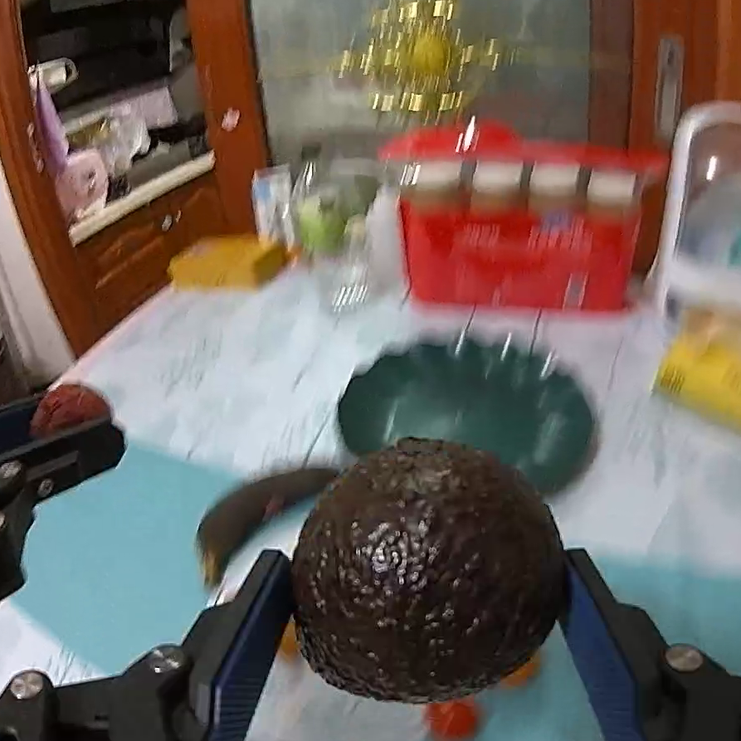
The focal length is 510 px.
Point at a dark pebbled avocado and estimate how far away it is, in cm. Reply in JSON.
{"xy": [427, 563], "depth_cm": 9.1}
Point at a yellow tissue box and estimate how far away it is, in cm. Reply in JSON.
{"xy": [229, 259], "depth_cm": 73.5}
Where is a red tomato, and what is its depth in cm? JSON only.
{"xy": [455, 719], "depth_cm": 26.0}
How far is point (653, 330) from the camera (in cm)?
59.6
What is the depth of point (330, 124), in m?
0.728
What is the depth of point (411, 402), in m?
0.504
